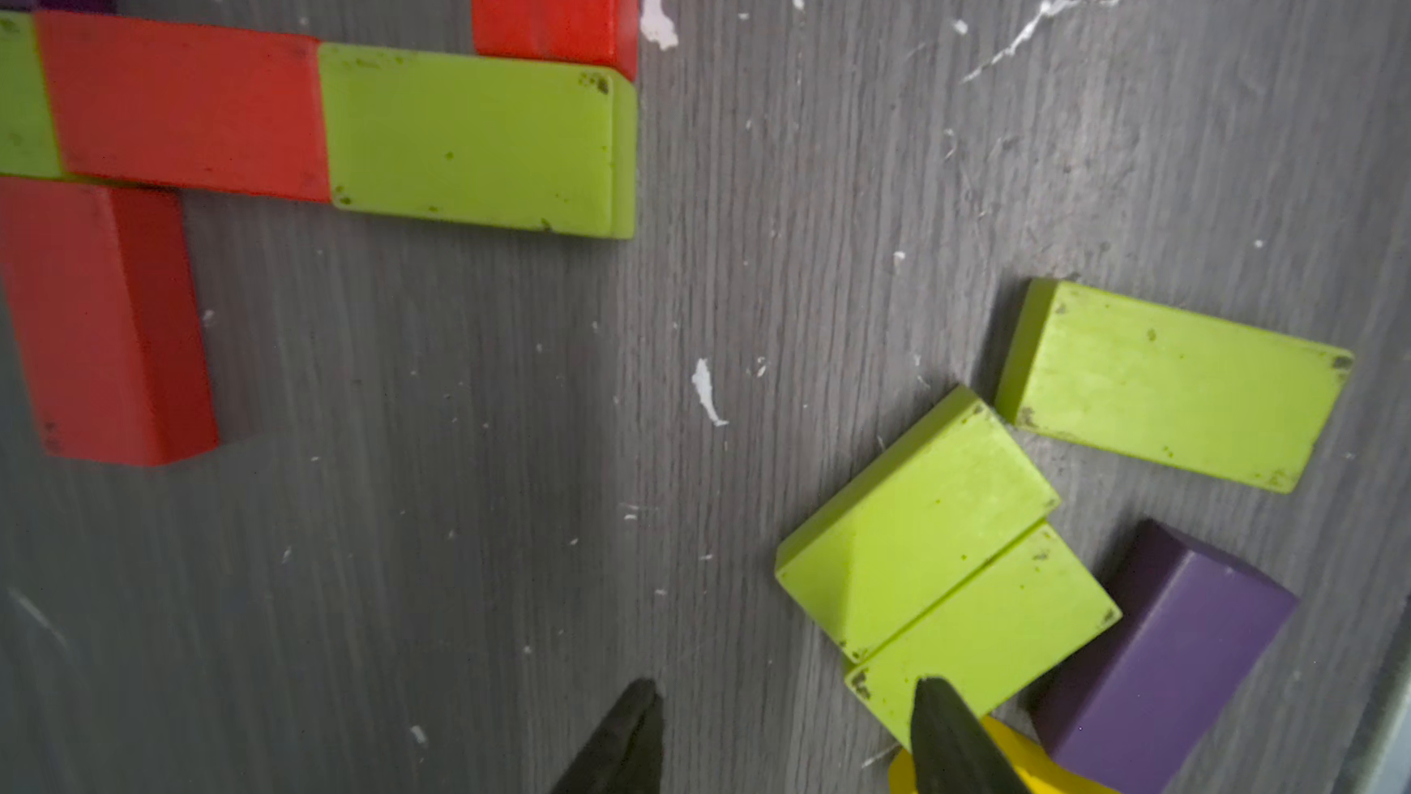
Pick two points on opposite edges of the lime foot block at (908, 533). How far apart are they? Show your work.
Actual span: about 5.9 cm
Opposite edges: (813, 618), (1014, 440)
Span in the image = sqrt((1014 - 813)^2 + (618 - 440)^2) = 268 px
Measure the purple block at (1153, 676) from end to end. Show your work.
Actual span: about 6.1 cm
Opposite edges: (1094, 779), (1225, 553)
Span in the image = sqrt((1225 - 1094)^2 + (779 - 553)^2) = 261 px
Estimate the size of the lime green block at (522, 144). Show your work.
Actual span: about 6.1 cm
Opposite edges: (327, 128), (634, 154)
Span in the image = sqrt((634 - 327)^2 + (154 - 128)^2) = 308 px
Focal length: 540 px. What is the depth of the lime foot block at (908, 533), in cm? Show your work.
Distance = focal length * actual span / span in the image = 540 * 5.9 / 268 = 11.9 cm
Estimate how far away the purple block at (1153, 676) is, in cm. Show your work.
Distance = focal length * actual span / span in the image = 540 * 6.1 / 261 = 12.6 cm
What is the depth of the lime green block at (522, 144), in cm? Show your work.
Distance = focal length * actual span / span in the image = 540 * 6.1 / 308 = 10.7 cm
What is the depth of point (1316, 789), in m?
0.147
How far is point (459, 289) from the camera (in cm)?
13.0
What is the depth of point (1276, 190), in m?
0.115
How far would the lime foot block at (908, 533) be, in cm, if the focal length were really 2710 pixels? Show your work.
Distance = focal length * actual span / span in the image = 2710 * 5.9 / 268 = 59.7 cm
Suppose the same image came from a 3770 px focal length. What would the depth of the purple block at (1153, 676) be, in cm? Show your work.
Distance = focal length * actual span / span in the image = 3770 * 6.1 / 261 = 88.1 cm
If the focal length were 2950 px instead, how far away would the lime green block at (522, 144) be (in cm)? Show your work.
Distance = focal length * actual span / span in the image = 2950 * 6.1 / 308 = 58.4 cm
